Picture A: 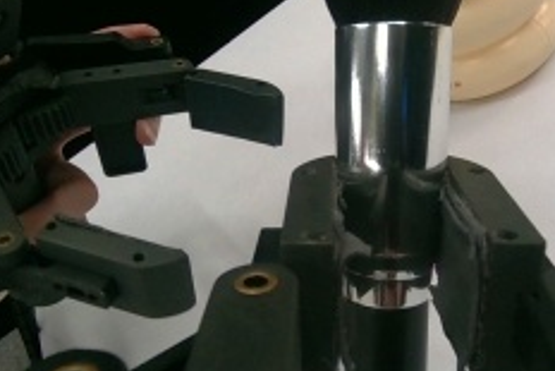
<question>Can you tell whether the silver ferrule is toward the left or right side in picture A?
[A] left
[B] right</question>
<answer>B</answer>
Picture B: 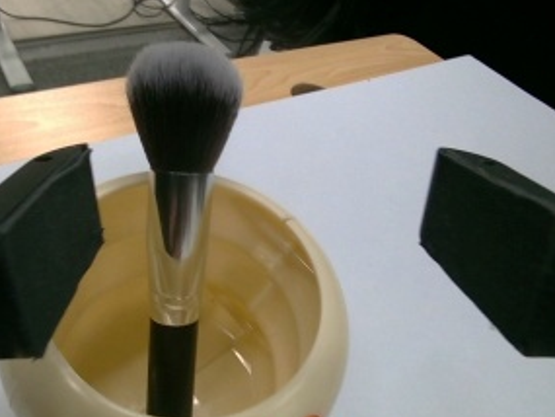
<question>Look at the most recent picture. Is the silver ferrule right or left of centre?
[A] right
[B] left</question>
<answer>B</answer>
